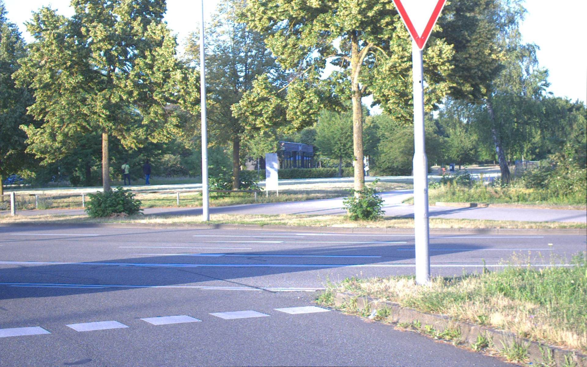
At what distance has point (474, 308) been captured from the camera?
975cm

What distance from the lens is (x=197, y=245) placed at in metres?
23.1

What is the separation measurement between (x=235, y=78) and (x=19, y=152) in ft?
34.1

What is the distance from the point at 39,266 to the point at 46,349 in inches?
362

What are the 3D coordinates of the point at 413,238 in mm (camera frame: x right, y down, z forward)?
(2966, 1417, 25415)

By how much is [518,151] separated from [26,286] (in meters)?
47.6

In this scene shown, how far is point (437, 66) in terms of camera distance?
93.2 feet

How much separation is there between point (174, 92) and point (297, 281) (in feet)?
71.1

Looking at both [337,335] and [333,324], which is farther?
[333,324]

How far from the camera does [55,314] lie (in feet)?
37.0

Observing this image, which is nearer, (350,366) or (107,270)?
(350,366)

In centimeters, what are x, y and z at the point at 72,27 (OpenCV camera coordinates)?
(-753, -520, 3595)

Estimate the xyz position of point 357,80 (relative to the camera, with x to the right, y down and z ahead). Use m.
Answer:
(2.03, -3.02, 32.10)

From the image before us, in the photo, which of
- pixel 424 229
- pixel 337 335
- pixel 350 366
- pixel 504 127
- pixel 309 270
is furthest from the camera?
pixel 504 127

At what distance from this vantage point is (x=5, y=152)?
4611cm

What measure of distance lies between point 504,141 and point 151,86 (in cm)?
2861

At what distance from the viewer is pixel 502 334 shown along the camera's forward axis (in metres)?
8.78

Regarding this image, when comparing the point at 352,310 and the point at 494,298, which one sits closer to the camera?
the point at 494,298

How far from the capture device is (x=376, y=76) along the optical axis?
30.4m

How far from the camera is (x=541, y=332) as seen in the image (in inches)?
333

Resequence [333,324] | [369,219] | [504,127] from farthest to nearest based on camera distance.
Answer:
[504,127]
[369,219]
[333,324]

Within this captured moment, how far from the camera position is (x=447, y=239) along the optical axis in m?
24.8

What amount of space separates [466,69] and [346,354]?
22.9m
